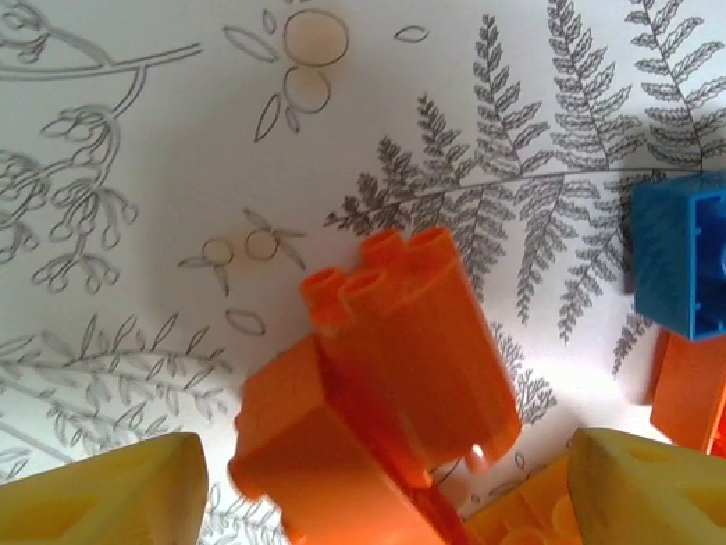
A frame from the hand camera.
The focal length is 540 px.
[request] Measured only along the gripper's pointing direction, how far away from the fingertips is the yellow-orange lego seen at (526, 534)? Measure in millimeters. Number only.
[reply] 25
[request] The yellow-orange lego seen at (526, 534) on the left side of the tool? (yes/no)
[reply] No
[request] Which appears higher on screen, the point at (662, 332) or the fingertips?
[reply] The point at (662, 332)
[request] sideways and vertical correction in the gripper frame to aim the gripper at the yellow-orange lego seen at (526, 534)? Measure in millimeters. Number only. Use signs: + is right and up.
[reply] [37, -54]
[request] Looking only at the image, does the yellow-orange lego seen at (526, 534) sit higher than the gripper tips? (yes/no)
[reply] No
